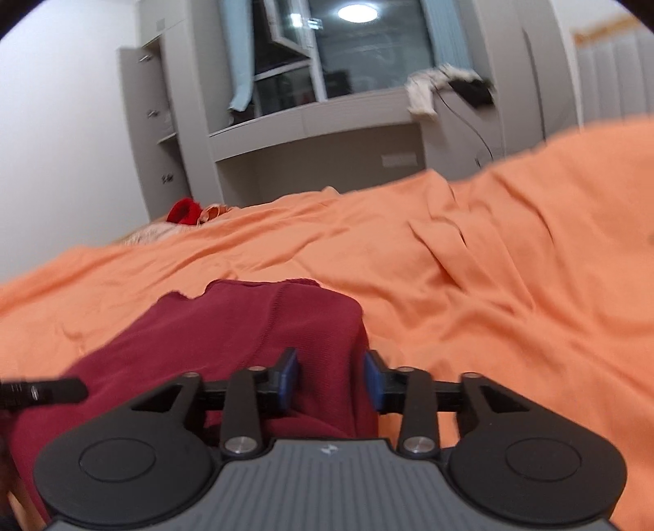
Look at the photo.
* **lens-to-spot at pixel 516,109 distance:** 1.265 m
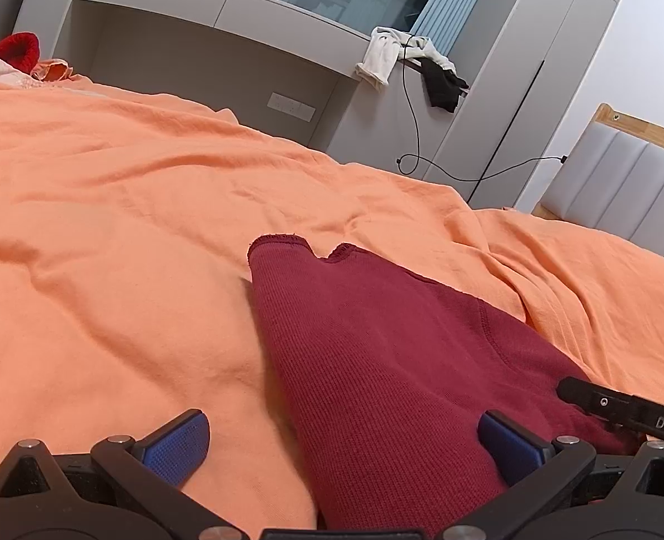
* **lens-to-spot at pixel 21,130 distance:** 0.322 m
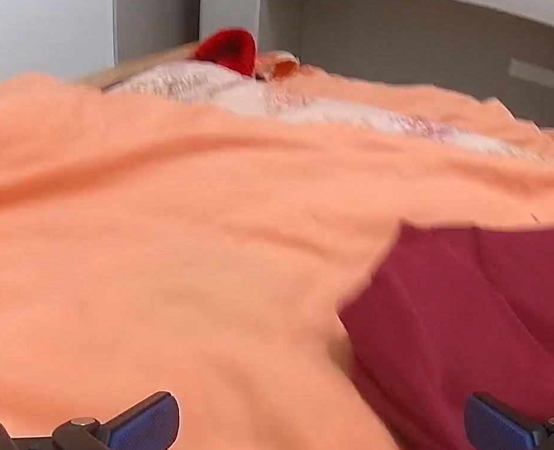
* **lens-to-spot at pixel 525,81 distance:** 1.827 m
